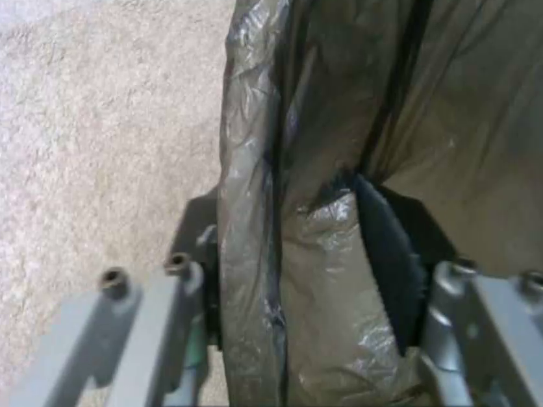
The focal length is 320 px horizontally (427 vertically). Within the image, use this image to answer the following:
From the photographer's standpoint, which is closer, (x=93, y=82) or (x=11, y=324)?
(x=11, y=324)

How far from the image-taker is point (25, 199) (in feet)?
0.922

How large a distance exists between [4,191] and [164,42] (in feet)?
0.622

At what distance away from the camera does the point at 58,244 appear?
27.7 centimetres

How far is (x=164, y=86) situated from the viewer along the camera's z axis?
0.331 meters

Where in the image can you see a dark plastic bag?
(350, 155)

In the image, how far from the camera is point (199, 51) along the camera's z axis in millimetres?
349

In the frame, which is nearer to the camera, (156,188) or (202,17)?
(156,188)

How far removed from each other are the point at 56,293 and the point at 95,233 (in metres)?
0.049

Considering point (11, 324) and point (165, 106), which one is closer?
point (11, 324)

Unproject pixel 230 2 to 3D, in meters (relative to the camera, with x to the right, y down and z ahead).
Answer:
(-0.049, -0.180, 0.375)

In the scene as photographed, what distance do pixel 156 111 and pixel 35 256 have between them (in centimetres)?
14.9

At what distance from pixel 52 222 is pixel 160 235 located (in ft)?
0.317

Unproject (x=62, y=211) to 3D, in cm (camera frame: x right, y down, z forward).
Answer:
(-19.4, 0.5, 28.4)

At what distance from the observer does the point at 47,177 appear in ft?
0.947

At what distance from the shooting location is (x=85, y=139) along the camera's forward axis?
11.94 inches

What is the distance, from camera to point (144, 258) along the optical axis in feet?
0.943

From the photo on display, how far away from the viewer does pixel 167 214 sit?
0.994 ft
